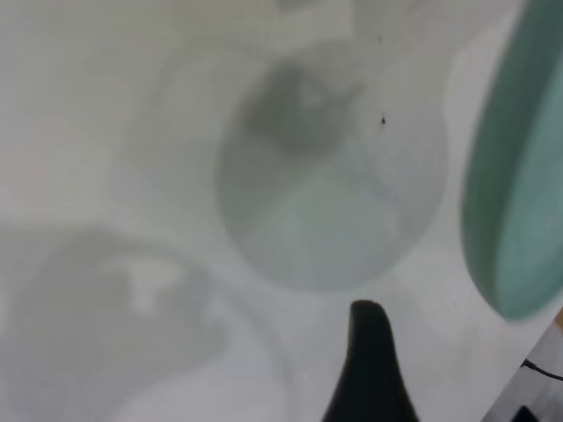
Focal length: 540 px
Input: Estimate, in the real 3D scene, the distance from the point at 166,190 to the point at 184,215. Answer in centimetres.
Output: 2.1 cm
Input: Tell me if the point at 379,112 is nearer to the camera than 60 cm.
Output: yes
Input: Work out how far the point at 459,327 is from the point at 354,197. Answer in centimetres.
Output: 14.4 cm
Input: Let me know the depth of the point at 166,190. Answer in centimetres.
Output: 36.6 cm
